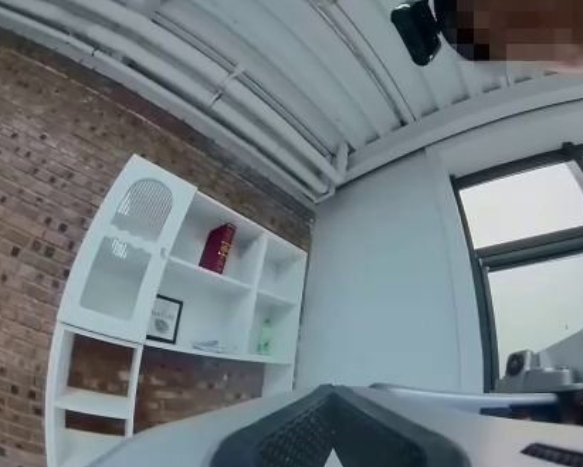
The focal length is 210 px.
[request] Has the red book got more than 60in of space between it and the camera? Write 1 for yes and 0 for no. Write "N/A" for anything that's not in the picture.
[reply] 0
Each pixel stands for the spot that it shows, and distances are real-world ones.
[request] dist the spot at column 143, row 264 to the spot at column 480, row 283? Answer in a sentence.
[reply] That's roughly 64.3in.
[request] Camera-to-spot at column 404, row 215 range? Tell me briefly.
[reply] 50.5in from the camera.
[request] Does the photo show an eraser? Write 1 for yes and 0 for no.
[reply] 0
